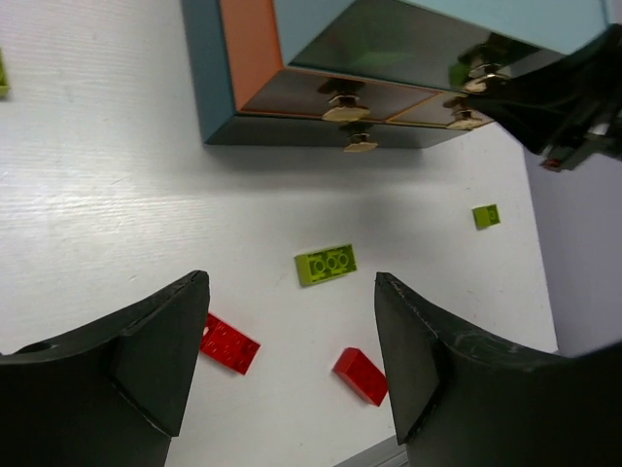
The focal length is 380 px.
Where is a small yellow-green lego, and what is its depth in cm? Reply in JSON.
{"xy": [486, 216], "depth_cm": 58.4}
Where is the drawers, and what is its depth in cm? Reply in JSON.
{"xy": [292, 92], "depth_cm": 27.6}
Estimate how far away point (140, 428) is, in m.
0.090
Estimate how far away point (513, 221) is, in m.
0.657
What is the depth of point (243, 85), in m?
0.283
